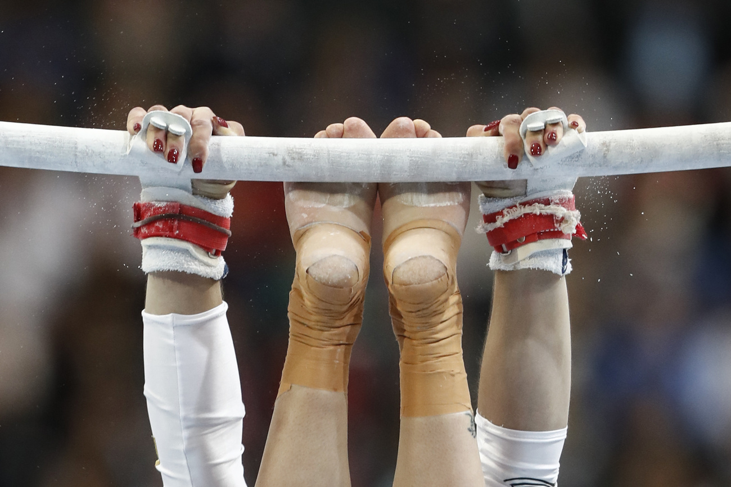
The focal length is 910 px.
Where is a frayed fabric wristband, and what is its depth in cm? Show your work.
Position in the image: (531, 231)
Endpoints: (478, 231), (584, 231)
Size in pixels = 584 − 478 = 106 px
Actual size ≈ 9.7 cm
Depth = focal length × actual size ÷ size in pixels = 910 × 9.7 ÷ 106 = 83.3 cm
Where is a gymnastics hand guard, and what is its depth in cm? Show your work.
Position in the image: (180, 210)
Endpoints: (152, 112), (197, 274)
Size in pixels = √((197 − 152)² + (274 − 112)²) = 168 px
Actual size ≈ 15.1 cm
Depth = focal length × actual size ÷ size in pixels = 910 × 15.1 ÷ 168 = 81.8 cm
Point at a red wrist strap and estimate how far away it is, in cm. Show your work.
Position in the image: (531, 225)
Endpoints: (487, 235), (575, 209)
Size in pixels = √((575 − 487)² + (235 − 209)²) = 92 px
Actual size ≈ 8.4 cm
Depth = focal length × actual size ÷ size in pixels = 910 × 8.4 ÷ 92 = 83.1 cm
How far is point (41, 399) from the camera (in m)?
1.051
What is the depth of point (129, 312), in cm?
106.8
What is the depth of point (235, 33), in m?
1.100
